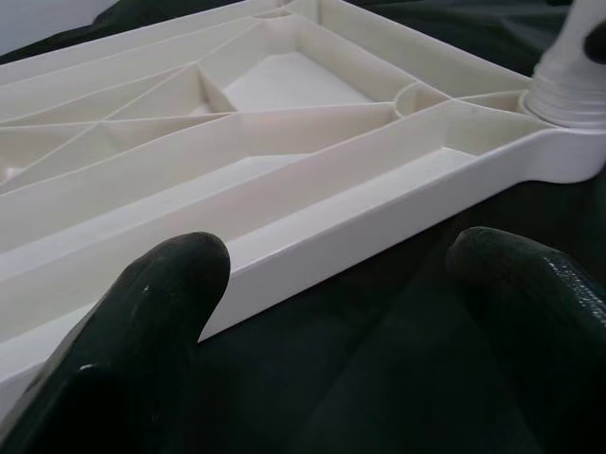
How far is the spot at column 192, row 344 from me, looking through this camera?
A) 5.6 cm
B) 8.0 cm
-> B
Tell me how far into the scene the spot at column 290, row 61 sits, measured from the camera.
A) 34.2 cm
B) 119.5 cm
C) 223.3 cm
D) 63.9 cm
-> A
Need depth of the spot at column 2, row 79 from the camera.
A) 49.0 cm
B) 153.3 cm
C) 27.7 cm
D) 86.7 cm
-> C
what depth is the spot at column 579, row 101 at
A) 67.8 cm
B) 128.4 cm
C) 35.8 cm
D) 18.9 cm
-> D
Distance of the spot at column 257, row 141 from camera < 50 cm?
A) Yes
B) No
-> A
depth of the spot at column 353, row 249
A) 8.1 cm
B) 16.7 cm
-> B
